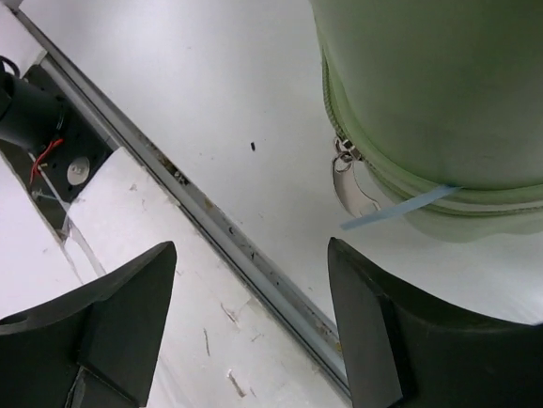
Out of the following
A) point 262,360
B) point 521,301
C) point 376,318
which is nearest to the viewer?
point 376,318

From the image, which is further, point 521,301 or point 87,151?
point 87,151

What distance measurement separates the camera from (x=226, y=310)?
26.7cm

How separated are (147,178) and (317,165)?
15.5cm

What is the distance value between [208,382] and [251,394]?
3.5cm

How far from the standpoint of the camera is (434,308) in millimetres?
80

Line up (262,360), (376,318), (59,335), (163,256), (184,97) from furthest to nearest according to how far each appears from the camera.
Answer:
(184,97) → (262,360) → (163,256) → (376,318) → (59,335)

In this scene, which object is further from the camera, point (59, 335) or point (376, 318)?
point (376, 318)

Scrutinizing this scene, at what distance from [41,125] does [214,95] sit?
0.609ft

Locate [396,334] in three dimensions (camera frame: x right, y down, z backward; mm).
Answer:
(25, 26, -74)

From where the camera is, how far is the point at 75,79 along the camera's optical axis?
409 millimetres

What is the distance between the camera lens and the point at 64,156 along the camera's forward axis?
378 mm

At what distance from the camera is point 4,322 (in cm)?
7.1

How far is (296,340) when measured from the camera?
0.244 m

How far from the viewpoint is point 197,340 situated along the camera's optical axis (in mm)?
271

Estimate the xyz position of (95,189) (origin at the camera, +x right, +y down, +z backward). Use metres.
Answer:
(-0.169, -0.014, -0.351)

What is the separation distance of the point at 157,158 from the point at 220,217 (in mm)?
90

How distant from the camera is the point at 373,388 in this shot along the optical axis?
0.090 metres

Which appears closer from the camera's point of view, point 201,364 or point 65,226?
point 201,364

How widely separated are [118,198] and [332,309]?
215 mm

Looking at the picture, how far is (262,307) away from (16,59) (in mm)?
461

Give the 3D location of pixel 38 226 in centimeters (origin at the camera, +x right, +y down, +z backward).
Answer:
(-24.1, 2.3, -37.5)

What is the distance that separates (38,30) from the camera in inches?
18.42
